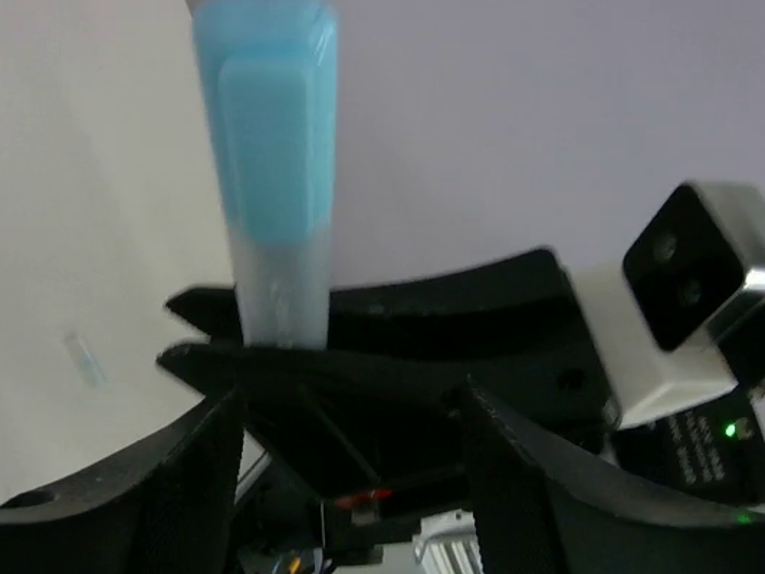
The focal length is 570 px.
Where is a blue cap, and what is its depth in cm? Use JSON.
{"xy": [265, 45], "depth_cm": 8.4}
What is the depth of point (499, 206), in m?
0.661
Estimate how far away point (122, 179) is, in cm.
48.4
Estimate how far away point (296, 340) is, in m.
0.154
